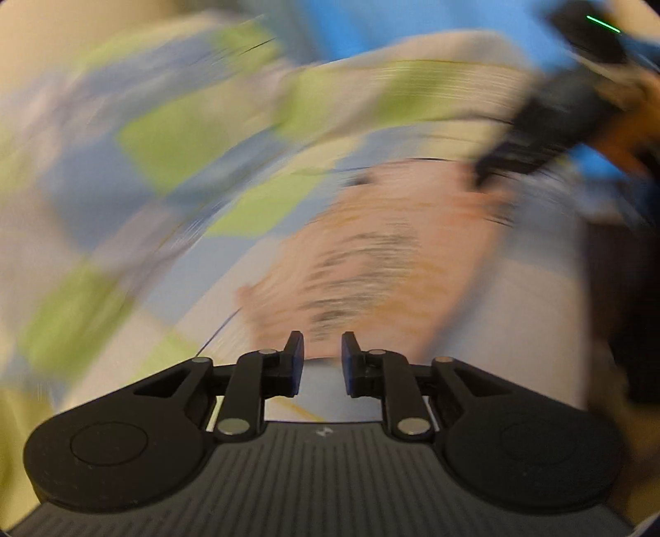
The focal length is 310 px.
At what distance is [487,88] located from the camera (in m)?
0.41

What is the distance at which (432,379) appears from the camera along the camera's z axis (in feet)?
0.29

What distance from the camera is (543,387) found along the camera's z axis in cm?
14.8

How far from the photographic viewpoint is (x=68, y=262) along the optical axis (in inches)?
12.34

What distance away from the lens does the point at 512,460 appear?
0.04 m

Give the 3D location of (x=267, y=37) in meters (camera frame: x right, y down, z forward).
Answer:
(-0.145, -0.582, 0.625)

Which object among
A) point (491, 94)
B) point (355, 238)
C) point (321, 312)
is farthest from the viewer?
point (491, 94)

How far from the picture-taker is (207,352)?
0.27m

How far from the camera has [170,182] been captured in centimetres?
46.0

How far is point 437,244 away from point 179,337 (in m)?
0.27

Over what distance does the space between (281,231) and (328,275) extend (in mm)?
157

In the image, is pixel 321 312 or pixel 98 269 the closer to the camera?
pixel 321 312

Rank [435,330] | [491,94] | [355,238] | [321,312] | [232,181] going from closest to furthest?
[435,330], [321,312], [355,238], [491,94], [232,181]

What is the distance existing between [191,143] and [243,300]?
37.0cm

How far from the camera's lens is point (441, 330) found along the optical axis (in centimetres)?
20.1

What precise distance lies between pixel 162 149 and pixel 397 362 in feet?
1.69

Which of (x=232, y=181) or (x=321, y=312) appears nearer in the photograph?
(x=321, y=312)

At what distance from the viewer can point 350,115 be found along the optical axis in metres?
0.57

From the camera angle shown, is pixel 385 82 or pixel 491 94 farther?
pixel 385 82

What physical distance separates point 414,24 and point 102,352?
2.814ft

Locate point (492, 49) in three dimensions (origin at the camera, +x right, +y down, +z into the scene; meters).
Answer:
(0.292, -0.376, 0.379)

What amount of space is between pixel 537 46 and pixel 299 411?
868mm

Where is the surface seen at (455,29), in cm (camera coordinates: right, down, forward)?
(29.7, -53.7, 50.2)
